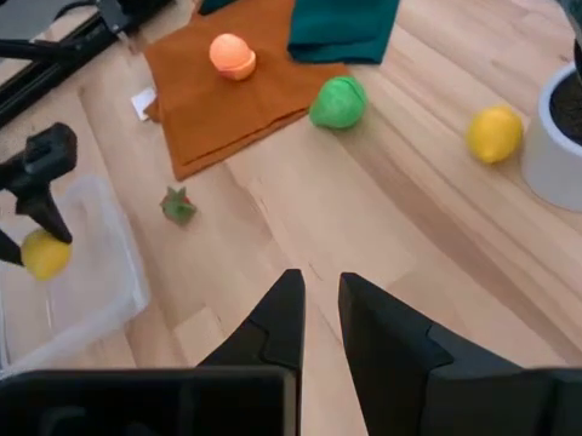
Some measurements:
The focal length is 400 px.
(1) If the yellow fruit at [495, 131] is the target, is a rightward correction in the camera view the wrong move?
Solution: no
(2) Measuring the green fruit at [336, 110]'s sideways offset from the gripper along the camera's right-to-left axis, is it positive or negative?
Solution: negative
(3) Which answer, right or left, is the true side of the gripper where the yellow fruit at [495, 131] sits in the camera view?
Solution: right
